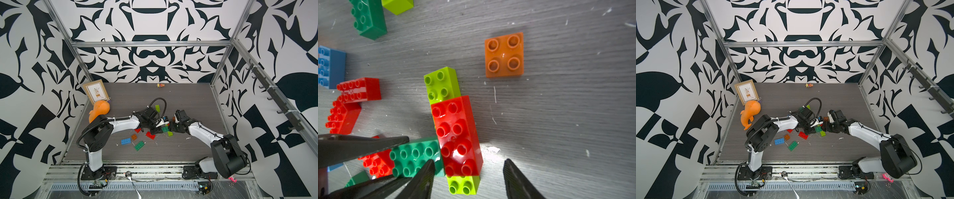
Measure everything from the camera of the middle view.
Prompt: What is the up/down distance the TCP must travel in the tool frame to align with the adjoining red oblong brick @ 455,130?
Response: Roughly 2.2 centimetres up.

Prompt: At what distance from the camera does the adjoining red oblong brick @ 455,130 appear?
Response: That's 9.8 centimetres.

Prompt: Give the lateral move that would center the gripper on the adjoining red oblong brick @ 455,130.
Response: From here, 1.4 centimetres left.

